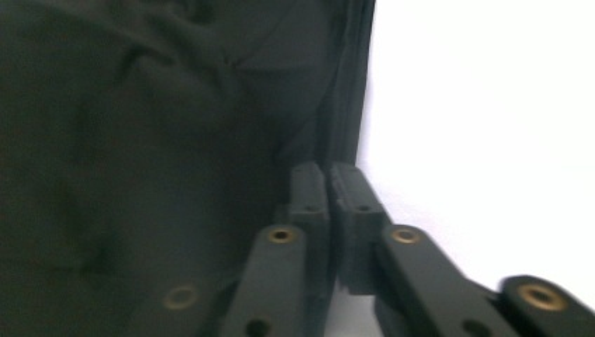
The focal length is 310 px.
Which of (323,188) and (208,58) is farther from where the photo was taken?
(208,58)

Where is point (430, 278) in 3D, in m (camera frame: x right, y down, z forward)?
(0.024, 0.020, 0.054)

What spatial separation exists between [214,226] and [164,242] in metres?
0.021

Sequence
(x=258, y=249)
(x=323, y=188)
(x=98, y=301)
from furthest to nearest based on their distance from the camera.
(x=98, y=301) > (x=323, y=188) > (x=258, y=249)

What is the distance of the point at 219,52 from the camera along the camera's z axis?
16.1cm

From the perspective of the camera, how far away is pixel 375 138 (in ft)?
0.435

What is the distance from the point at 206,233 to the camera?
0.411ft

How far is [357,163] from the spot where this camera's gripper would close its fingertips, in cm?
2.4

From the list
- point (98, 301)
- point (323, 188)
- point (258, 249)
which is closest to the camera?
point (258, 249)

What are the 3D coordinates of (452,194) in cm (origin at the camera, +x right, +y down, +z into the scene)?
(6.5, 1.1, 12.8)

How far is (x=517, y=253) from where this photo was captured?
0.116 m

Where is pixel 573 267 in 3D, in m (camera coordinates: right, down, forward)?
(0.102, 0.037, 0.112)

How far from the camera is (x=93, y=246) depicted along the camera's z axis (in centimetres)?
13.0

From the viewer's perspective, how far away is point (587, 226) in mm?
117

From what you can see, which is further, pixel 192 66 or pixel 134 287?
pixel 192 66

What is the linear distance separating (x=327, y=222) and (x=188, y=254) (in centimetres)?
7.2

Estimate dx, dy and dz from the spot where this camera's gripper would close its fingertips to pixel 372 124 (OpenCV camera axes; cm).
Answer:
(2.5, -2.6, 2.4)

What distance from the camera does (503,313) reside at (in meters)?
0.054

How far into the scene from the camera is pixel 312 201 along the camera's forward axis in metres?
0.080

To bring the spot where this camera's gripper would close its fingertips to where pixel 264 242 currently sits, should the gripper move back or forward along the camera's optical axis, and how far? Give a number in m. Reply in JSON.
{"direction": "back", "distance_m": 0.045}

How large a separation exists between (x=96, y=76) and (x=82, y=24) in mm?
36

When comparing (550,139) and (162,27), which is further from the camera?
(162,27)

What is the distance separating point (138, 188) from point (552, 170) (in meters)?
0.179

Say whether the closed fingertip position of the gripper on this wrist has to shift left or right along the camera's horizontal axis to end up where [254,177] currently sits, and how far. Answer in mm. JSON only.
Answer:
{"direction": "left", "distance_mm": 27}

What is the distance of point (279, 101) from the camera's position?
14.2 centimetres

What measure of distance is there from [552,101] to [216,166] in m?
0.159

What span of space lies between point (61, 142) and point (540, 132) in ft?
0.759
